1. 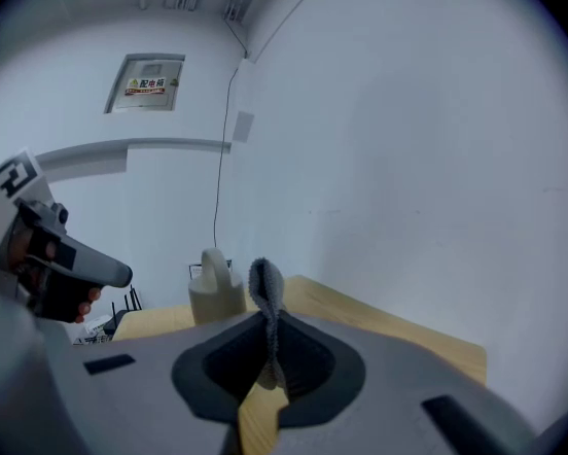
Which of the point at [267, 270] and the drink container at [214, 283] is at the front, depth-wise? point at [267, 270]
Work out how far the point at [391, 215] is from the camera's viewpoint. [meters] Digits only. 0.318
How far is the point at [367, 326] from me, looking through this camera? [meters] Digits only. 0.282
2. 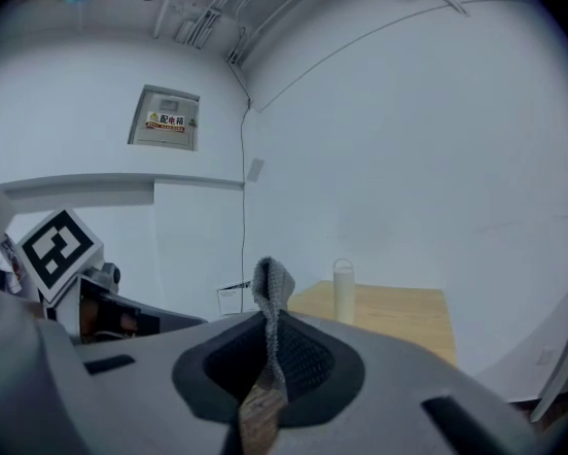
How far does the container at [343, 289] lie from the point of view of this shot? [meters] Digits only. 0.391
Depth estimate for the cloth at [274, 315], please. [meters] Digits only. 0.092
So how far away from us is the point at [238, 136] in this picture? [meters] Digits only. 1.173
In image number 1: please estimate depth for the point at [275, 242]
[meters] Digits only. 0.739
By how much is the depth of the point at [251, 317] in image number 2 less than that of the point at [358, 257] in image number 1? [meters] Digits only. 0.305
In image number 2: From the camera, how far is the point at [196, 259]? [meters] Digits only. 0.919
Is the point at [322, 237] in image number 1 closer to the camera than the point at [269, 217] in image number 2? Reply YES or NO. YES
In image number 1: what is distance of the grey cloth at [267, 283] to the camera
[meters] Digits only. 0.099
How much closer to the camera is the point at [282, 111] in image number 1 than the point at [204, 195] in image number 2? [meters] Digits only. 0.394
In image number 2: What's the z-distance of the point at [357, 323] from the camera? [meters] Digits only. 0.398
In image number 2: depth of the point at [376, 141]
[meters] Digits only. 0.624
